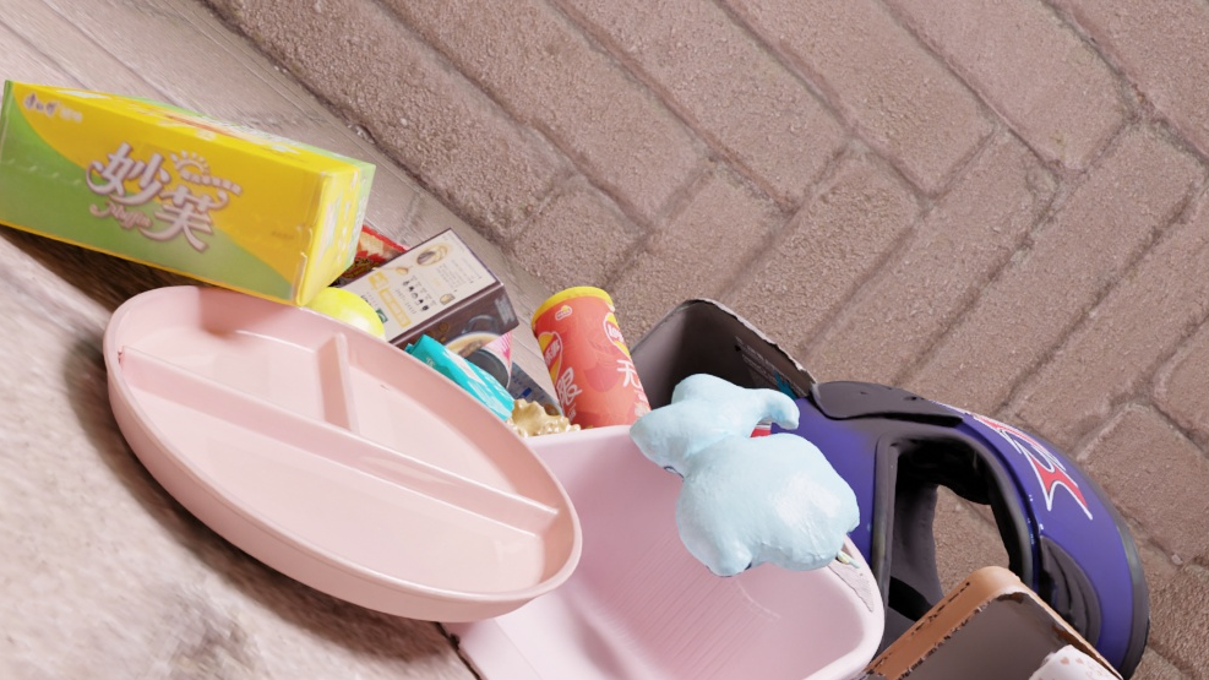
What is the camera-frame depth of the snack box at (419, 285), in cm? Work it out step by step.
Edge pixels: (385, 339), (498, 278)
True span across the view ≈ 9.7 cm
Apparent span = sqrt((498 - 385)^2 + (339 - 278)^2) = 128 px
Focal length ≈ 1120 px
Distance from the camera = focal length * true span / apparent span = 1120 * 9.7 / 128 = 84.9 cm
